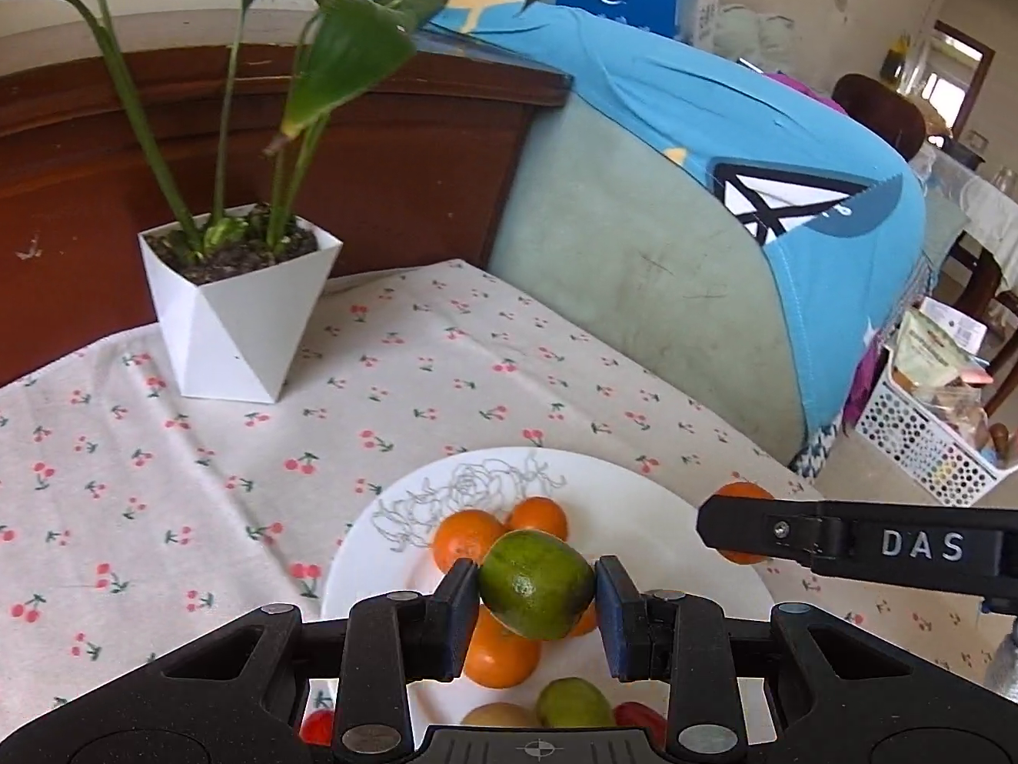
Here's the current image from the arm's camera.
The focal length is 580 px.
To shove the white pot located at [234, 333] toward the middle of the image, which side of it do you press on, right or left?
Left.
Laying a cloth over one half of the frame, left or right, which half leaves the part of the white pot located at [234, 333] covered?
Left.
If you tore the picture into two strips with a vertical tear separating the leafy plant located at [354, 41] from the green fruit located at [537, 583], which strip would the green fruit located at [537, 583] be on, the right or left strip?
Right.
